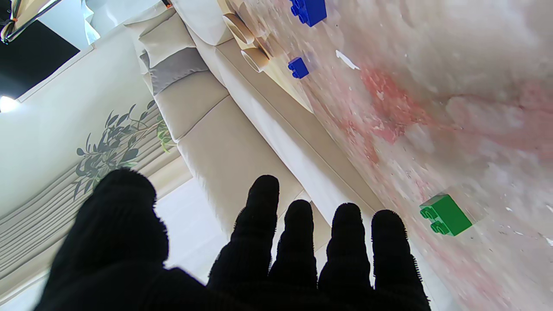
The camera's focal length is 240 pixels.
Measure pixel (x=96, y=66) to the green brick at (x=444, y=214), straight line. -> About 110.9 centimeters.
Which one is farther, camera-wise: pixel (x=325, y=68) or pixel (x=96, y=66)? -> Pixel (x=96, y=66).
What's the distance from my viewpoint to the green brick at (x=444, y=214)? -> About 21.1 centimeters.
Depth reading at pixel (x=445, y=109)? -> About 15.2 centimeters.
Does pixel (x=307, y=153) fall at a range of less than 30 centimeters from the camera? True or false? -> False.
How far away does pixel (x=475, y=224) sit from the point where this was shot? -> About 20.1 centimeters.
